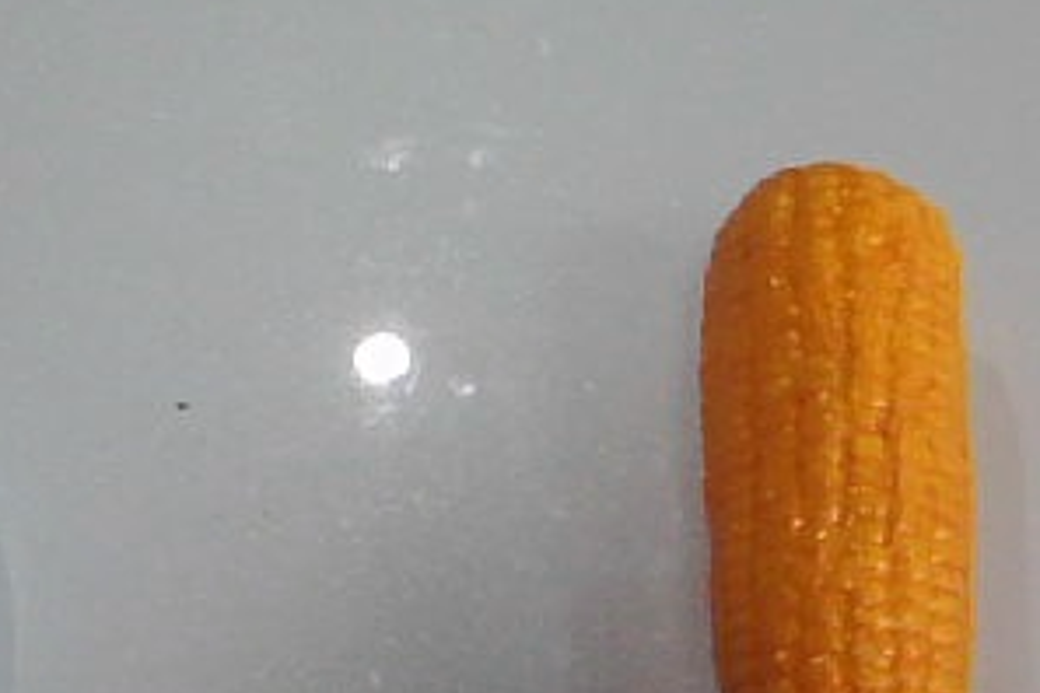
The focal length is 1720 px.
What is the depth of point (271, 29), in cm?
42.9
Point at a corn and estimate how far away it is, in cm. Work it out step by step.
Location: (835, 393)
Edge pixels: (709, 509), (971, 493)
Apparent size = √((971 − 709)² + (509 − 493)²) = 262 px
True size ≈ 4.7 cm
Distance = focal length × true size / apparent size = 1720 × 4.7 / 262 = 30.9 cm
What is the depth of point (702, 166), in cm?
39.0
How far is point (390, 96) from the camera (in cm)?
41.3
